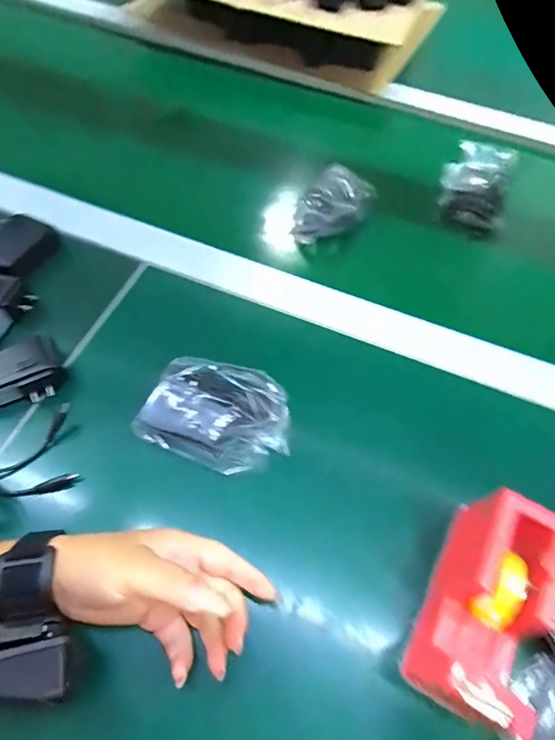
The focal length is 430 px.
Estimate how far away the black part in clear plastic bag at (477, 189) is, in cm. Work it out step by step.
Edges: (488, 144), (462, 230)
Real size ≈ 11.8 cm
Apparent size = √((488 − 462)² + (230 − 144)²) = 90 px
Distance = focal length × real size ÷ apparent size = 430 × 11.8 ÷ 90 = 56.4 cm
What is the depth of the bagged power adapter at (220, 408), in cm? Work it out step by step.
Edges: (132, 420), (290, 419)
Real size ≈ 13.1 cm
Apparent size = √((290 − 132)² + (420 − 419)²) = 158 px
Distance = focal length × real size ÷ apparent size = 430 × 13.1 ÷ 158 = 35.7 cm
